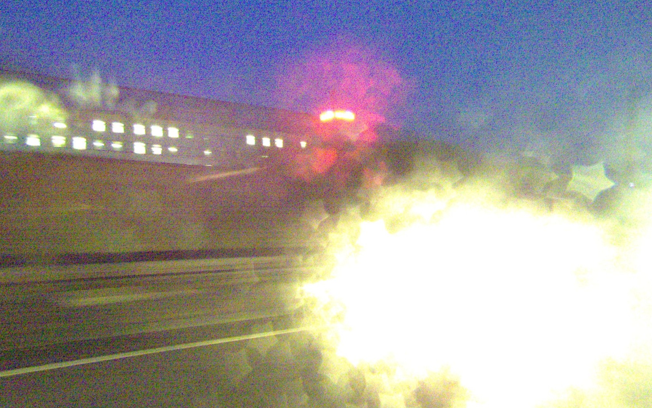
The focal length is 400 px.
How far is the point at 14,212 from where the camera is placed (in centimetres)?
529

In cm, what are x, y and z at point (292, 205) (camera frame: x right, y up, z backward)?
(-64, -4, -759)

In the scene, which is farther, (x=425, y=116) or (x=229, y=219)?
(x=425, y=116)

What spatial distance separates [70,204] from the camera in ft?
18.5

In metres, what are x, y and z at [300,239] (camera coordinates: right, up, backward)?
(-0.50, -0.66, -7.69)

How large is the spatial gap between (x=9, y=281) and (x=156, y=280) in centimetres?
161

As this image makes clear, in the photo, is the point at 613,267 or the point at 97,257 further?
the point at 97,257

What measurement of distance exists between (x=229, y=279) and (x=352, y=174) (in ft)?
10.6

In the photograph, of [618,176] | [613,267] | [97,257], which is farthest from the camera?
[618,176]

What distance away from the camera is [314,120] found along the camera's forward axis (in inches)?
311

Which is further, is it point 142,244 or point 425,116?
point 425,116

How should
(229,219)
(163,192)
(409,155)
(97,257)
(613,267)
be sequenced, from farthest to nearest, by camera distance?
(409,155), (229,219), (163,192), (97,257), (613,267)

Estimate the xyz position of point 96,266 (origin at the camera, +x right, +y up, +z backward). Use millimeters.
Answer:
(-2873, -755, -4884)

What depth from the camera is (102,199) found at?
586 centimetres

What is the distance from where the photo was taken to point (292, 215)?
299 inches

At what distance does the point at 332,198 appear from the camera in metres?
8.10

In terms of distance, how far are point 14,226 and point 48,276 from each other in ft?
4.14

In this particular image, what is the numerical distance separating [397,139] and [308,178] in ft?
8.30

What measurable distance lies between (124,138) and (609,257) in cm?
8251

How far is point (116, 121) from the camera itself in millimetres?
77038

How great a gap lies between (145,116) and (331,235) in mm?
78785

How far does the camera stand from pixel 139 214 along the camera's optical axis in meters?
6.14

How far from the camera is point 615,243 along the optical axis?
4.46 m
